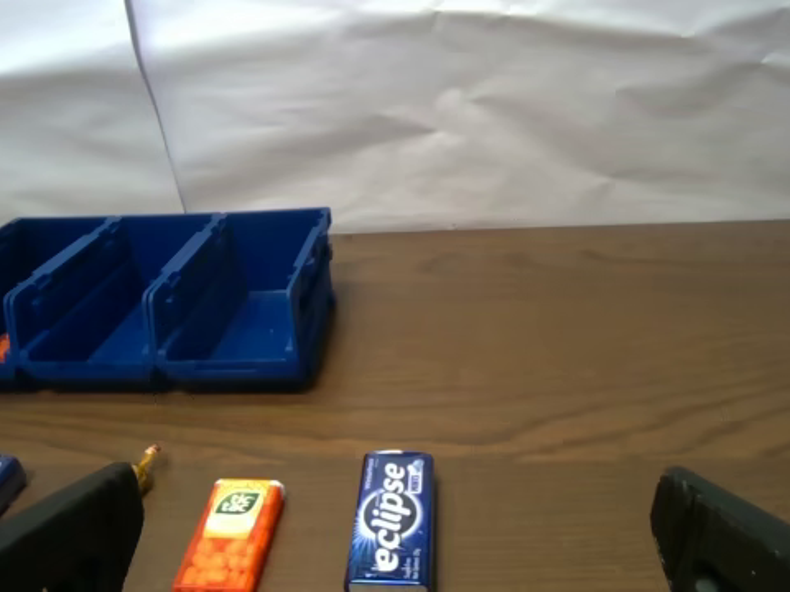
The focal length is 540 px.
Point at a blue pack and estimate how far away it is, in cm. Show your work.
Position in the image: (392, 545)
Edges: (354, 521), (433, 521)
Span in pixels = 433 - 354 = 79 px
Real span ≈ 3.8 cm
Distance from the camera = focal length · real span / span in pixels = 540 · 3.8 / 79 = 26.0 cm
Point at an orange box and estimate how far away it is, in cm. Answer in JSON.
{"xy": [224, 561], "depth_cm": 25.4}
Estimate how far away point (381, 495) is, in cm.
27.2
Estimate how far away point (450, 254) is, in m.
0.561
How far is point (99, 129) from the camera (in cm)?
56.9
